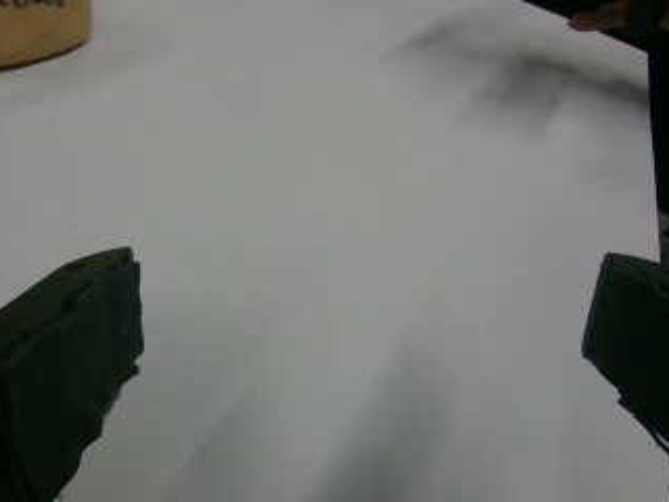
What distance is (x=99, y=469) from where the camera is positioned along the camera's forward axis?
107 mm

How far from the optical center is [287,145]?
0.722ft

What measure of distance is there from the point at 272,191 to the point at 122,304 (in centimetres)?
11.8

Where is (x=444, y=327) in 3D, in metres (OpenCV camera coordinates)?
(0.039, 0.027, 0.164)

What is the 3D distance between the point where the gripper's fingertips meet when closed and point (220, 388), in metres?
0.053

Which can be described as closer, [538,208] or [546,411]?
[546,411]

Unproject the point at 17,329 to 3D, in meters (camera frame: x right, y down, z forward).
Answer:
(-0.043, 0.011, 0.059)

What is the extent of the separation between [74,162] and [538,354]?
0.633 ft

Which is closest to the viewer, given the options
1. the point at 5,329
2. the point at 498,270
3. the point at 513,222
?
the point at 5,329

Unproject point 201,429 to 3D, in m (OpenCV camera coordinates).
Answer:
(-0.035, 0.048, 0.119)

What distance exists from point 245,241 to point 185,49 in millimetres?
160

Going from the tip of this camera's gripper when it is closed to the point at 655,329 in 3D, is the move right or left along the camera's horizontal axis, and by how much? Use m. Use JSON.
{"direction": "right", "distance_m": 0.046}

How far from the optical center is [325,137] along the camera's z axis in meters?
0.234

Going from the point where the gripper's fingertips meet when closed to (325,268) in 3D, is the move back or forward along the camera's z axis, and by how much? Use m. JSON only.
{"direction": "forward", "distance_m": 0.057}

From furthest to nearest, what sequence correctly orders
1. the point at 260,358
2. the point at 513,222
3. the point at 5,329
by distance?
the point at 513,222 → the point at 260,358 → the point at 5,329

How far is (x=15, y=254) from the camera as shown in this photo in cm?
14.2

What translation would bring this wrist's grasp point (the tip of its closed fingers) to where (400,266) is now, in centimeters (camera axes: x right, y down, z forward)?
(1.9, 0.0, 6.7)

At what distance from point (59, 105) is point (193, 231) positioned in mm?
99

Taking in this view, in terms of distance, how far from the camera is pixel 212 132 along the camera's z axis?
21.2 centimetres

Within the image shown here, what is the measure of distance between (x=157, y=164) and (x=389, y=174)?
108 mm

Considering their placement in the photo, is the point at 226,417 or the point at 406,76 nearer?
the point at 226,417

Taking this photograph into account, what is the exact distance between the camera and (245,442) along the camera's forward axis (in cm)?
12.0

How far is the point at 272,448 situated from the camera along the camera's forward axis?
12.0cm

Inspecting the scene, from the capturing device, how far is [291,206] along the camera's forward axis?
19.0 cm

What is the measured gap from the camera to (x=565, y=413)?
152 mm

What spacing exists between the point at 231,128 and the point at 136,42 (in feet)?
0.316

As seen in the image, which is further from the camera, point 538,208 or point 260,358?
point 538,208
